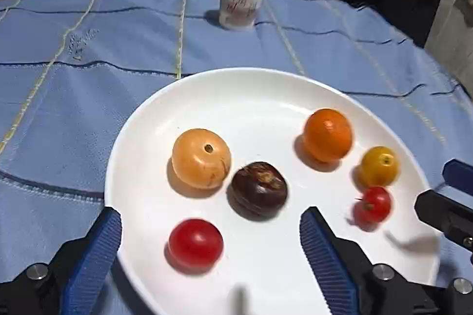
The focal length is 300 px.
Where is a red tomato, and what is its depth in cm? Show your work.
Pixel: (196, 240)
Edge pixels: (167, 246), (223, 246)
Apparent size = 223 − 167 = 56 px
True size ≈ 3.2 cm
Depth = focal length × true size / apparent size = 300 × 3.2 / 56 = 17.1 cm
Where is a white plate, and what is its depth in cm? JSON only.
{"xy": [258, 310], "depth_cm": 15.8}
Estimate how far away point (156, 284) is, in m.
0.141
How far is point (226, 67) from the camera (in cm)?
35.2
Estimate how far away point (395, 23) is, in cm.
125.5
